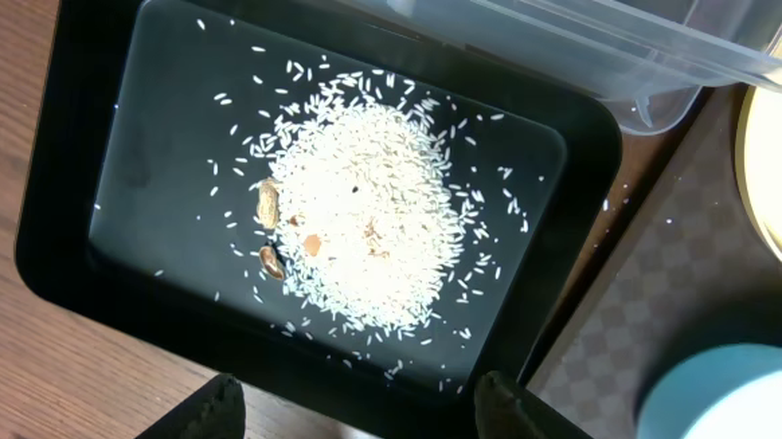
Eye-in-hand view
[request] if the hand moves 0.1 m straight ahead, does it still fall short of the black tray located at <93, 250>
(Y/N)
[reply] Y
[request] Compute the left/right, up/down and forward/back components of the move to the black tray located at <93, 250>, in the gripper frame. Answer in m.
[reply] 0.165 m left, then 0.053 m down, then 0.173 m forward
